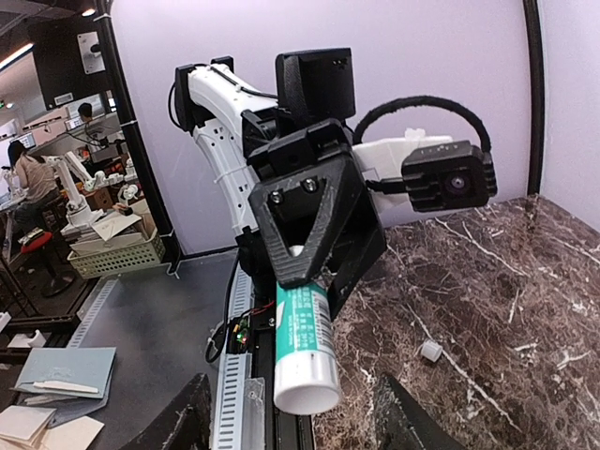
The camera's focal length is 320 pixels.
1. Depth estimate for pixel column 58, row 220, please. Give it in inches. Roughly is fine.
107 inches
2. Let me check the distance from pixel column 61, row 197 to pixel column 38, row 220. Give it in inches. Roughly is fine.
14 inches
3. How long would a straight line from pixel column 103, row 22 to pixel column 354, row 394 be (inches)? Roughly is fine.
32 inches
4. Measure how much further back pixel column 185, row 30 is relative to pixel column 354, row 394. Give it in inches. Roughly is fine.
7 inches
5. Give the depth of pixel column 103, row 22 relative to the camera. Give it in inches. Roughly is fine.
20 inches
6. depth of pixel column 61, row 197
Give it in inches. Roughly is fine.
108 inches
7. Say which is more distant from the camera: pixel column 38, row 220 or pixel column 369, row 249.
Pixel column 38, row 220
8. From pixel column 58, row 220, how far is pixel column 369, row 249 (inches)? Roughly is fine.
139 inches
